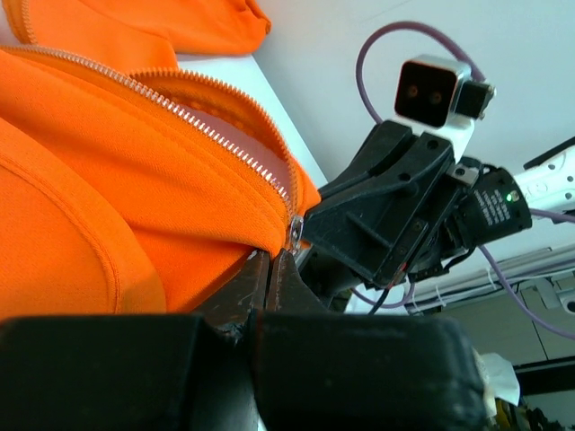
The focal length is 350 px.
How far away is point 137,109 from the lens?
136mm

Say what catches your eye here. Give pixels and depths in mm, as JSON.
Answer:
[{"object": "slider", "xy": [295, 230], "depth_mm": 155}]

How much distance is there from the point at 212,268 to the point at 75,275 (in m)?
0.05

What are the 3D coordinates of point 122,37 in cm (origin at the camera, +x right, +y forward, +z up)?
(-17.4, 36.8, 19.1)

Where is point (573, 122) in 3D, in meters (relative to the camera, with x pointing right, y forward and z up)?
(0.465, 0.567, 0.156)

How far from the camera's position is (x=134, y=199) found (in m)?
0.14

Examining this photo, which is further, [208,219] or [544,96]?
[544,96]

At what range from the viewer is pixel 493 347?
8.562 feet

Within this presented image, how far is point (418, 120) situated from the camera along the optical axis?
10.30 inches

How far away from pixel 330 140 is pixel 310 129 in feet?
0.16

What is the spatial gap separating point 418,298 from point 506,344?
2.45 m

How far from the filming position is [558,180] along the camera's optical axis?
36.6cm

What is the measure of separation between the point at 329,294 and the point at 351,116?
0.39m

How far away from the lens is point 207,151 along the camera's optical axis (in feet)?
0.45

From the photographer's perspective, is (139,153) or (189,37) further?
(189,37)

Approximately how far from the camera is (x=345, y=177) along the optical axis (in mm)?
205

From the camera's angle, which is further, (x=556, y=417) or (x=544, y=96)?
(x=556, y=417)

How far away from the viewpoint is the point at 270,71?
29.47 inches
